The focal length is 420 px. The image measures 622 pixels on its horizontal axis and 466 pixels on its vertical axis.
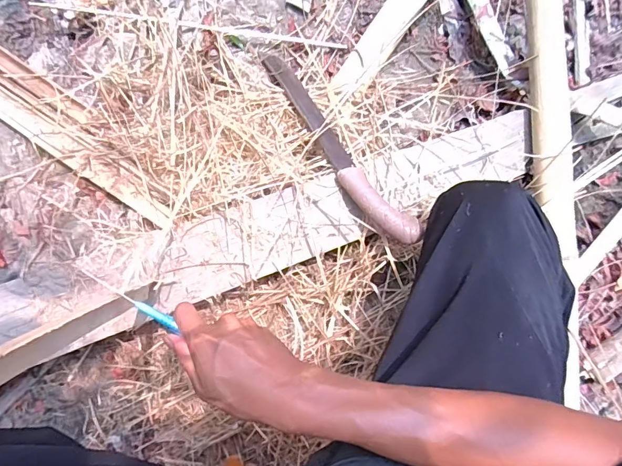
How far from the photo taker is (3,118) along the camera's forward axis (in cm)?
66.1

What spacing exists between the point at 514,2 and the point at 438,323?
0.66 m

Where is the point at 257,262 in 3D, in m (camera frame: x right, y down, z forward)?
(-0.070, 0.039, 0.544)

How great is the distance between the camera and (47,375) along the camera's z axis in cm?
61.4

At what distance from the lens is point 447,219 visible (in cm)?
43.8

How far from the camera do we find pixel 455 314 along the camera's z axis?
39.5cm

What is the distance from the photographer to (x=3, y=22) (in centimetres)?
71.2

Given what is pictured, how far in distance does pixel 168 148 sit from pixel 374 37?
14.38 inches

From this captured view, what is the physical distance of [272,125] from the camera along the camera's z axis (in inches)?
24.59

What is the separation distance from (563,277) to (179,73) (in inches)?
21.13

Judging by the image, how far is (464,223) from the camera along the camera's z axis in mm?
425

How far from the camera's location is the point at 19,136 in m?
0.67

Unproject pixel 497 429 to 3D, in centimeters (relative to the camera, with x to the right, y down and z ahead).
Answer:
(12.7, 13.3, 28.4)

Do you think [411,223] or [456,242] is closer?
[456,242]

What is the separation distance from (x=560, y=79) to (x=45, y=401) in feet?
2.90

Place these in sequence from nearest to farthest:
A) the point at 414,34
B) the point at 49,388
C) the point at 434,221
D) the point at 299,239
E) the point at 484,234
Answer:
1. the point at 484,234
2. the point at 434,221
3. the point at 299,239
4. the point at 49,388
5. the point at 414,34

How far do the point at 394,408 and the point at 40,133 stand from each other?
64.7 cm

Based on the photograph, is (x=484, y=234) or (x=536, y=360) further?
(x=484, y=234)

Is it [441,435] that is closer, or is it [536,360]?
[441,435]

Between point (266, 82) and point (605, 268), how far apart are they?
2.010 ft

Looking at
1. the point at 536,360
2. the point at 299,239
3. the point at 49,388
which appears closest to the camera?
the point at 536,360

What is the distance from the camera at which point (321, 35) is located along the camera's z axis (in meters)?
0.72

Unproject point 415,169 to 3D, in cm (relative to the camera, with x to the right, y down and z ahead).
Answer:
(14.5, -8.8, 58.3)
